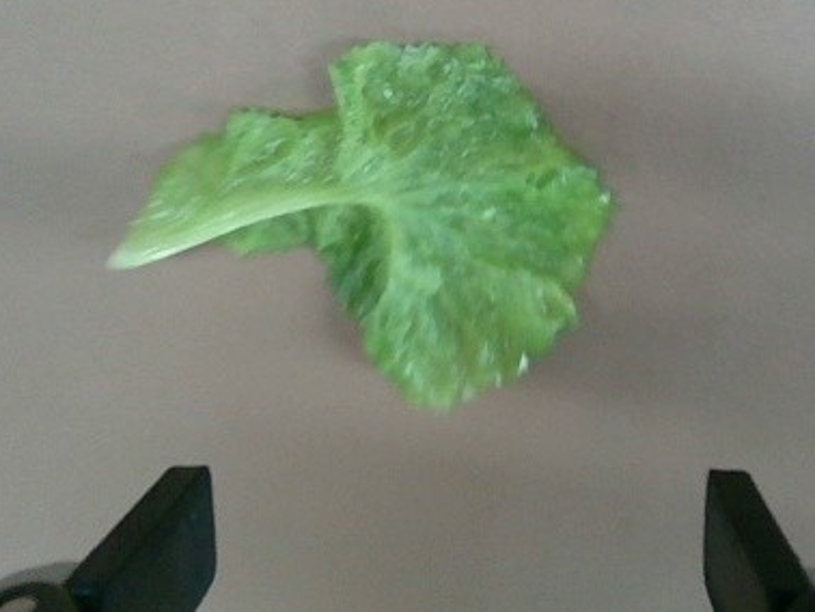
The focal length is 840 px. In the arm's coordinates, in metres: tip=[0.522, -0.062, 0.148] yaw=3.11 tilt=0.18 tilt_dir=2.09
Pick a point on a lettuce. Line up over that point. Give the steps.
Lettuce: at (453, 223)
Going straight down, the gripper lands at: (445, 277)
Error right in the picture ≈ 0.003 m
Error up in the picture ≈ 0.020 m
Picture right, in the arm's axes = (cos(yaw), sin(yaw)) = (cos(3.11), sin(3.11)) = (-1.000, 0.032)
Picture up, in the arm's axes = (-sin(yaw), cos(yaw)) = (-0.032, -1.000)
Move = error right × picture right + error up × picture up = 0.003 × (-1.000, 0.032) + 0.020 × (-0.032, -1.000) = (-0.004, -0.020) m
Goal = tip + move = (0.522, -0.062) + (-0.004, -0.020) = (0.518, -0.082) m
Length of the move = √((-0.004)² + (-0.020)²) = 0.02040 m
Already lined up (within 0.02 m)? 0.02040 ≥ 0.02, so no
